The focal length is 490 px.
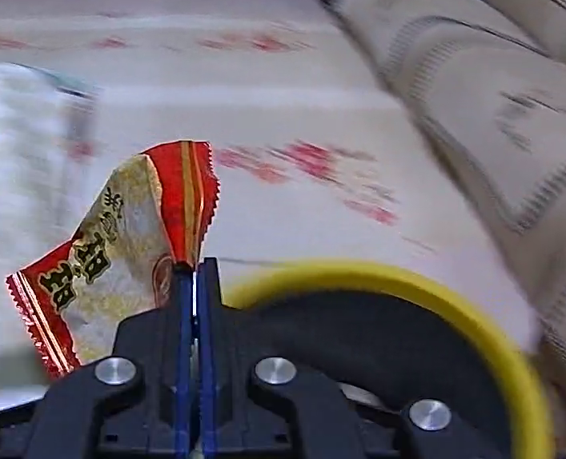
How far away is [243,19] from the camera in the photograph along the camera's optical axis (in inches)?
73.24

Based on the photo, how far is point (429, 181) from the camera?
121.5cm

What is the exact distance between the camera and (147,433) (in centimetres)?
7.0

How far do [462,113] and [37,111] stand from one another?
103.8cm

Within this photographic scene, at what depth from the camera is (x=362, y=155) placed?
1.264 meters

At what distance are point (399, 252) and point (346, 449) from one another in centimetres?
97.8

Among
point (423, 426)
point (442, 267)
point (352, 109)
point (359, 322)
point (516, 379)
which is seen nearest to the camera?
point (423, 426)

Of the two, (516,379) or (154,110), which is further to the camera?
(154,110)

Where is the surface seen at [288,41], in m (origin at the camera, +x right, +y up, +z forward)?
(0.035, 0.699, 1.753)

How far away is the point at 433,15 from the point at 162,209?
1.480 meters

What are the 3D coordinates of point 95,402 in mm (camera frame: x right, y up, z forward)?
(-28, -28, 70)

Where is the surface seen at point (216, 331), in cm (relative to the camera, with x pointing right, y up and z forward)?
(-1.2, -2.0, 9.4)

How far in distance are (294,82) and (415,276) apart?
4.206 ft

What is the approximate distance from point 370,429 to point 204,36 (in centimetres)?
179.7

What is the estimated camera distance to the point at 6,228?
23.2 centimetres

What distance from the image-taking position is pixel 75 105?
374 mm

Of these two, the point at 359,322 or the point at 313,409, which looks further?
the point at 359,322

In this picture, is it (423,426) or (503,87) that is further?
(503,87)

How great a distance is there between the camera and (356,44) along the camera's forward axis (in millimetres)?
1764

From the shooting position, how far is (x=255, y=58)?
160.7cm

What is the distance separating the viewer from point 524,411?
0.259m

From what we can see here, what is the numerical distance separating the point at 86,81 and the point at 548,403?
148.7 cm

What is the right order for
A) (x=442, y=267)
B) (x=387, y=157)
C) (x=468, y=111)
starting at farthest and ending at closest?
1. (x=387, y=157)
2. (x=468, y=111)
3. (x=442, y=267)
